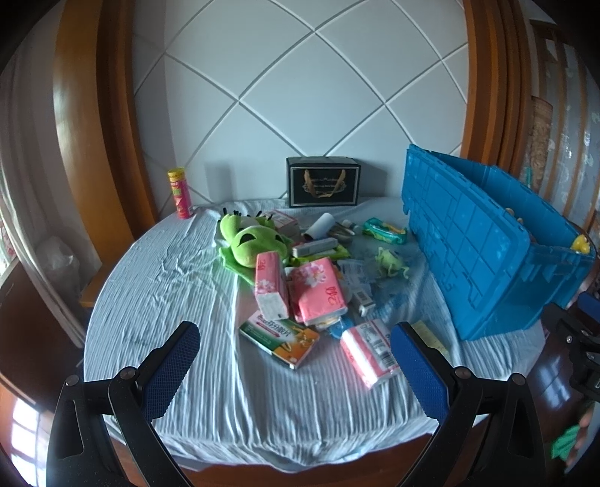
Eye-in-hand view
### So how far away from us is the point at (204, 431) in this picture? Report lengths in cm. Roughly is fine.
28 centimeters.

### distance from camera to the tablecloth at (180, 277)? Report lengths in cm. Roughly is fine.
Somewhere near 58 centimeters.

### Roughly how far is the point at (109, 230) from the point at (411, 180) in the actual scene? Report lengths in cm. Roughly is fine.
Around 122 centimeters, point to point.

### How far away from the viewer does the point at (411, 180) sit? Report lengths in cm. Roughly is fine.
62 centimeters or so.

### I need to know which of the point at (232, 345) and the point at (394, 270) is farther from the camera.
The more distant is the point at (394, 270).

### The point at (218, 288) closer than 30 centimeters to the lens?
No

